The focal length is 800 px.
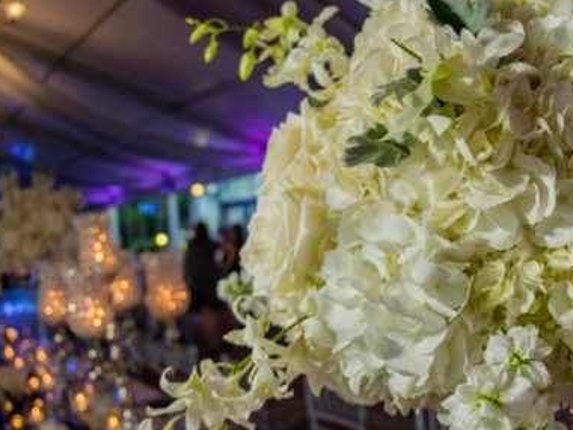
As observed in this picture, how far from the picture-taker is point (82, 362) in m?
4.18

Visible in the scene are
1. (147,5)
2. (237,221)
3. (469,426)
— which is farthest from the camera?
(237,221)

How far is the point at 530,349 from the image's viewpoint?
64cm

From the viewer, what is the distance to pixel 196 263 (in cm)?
775

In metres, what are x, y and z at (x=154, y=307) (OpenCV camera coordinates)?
(-0.70, 0.49, 4.39)

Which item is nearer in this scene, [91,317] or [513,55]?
[513,55]

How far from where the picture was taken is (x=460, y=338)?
0.74 meters

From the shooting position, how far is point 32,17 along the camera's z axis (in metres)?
2.31

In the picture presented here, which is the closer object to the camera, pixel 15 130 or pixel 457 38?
pixel 457 38

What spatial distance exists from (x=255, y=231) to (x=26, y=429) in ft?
10.0

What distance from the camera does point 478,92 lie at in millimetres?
685

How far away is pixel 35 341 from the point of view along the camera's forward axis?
188 inches

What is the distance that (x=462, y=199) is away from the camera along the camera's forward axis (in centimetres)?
73

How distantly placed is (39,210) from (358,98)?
294cm

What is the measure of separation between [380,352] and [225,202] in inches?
142

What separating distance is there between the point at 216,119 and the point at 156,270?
4.38 feet

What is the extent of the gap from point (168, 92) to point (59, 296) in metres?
1.13

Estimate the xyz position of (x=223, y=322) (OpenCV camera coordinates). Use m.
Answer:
(-0.68, 1.19, 8.99)

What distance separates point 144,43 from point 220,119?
2.09 feet

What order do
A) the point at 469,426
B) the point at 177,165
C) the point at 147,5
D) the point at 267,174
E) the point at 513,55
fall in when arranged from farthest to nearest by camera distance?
the point at 177,165 > the point at 147,5 > the point at 267,174 > the point at 513,55 > the point at 469,426

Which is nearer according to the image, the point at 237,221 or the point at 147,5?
the point at 147,5

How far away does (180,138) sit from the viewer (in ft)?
11.1

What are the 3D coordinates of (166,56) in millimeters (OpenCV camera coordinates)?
(-420, -561, 2867)
